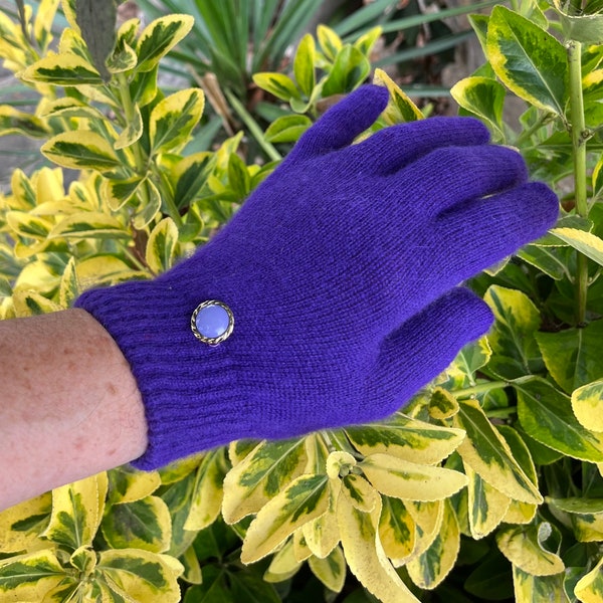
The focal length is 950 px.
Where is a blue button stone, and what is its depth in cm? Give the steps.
Location: (212, 321)
Opposite edges: (199, 332), (225, 310)
Apparent span = sqrt((225 - 199)**2 + (332 - 310)**2) = 34 px
True span ~ 1.5 cm
Distance from the camera = focal length * true span / apparent span = 950 * 1.5 / 34 = 41.9 cm
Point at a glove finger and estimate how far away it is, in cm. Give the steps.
Location: (414, 143)
Opposite edges: (347, 159), (484, 126)
Apparent span = sqrt((484 - 347)**2 + (159 - 126)**2) = 141 px
True span ~ 6.8 cm
Distance from the camera = focal length * true span / apparent span = 950 * 6.8 / 141 = 45.8 cm
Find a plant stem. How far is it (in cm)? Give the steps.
Location: (579, 165)
Opposite edges: (575, 40), (583, 324)
Apparent span = sqrt((583 - 575)**2 + (324 - 40)**2) = 284 px
True span ~ 12.4 cm
Distance from the camera = focal length * true span / apparent span = 950 * 12.4 / 284 = 41.5 cm
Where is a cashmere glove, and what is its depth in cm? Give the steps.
Location: (326, 282)
Opposite edges: (133, 463), (515, 154)
Apparent span = sqrt((515 - 133)**2 + (463 - 154)**2) = 491 px
True span ~ 22.1 cm
Distance from the camera = focal length * true span / apparent span = 950 * 22.1 / 491 = 42.8 cm
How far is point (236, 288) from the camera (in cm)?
42.4
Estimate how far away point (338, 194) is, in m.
0.44
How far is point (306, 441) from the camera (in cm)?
46.2
